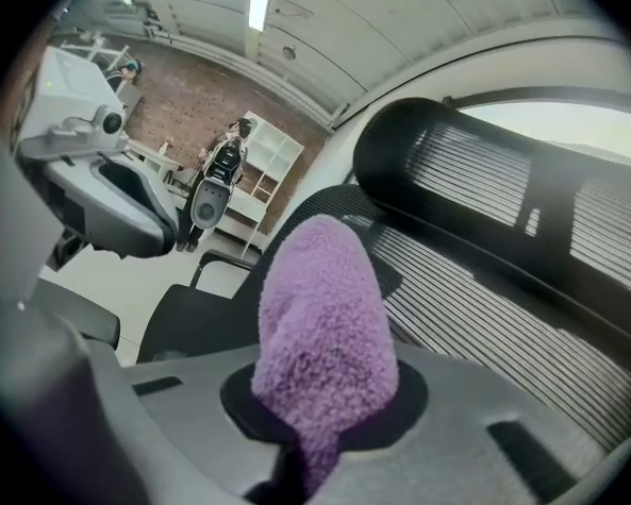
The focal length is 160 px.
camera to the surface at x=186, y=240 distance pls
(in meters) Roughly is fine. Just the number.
1.6

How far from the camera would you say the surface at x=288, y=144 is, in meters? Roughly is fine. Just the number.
2.2

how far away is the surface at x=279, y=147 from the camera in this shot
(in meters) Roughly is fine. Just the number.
2.2

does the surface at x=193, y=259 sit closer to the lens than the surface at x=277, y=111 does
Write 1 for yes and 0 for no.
1

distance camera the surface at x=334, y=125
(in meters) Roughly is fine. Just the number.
2.5

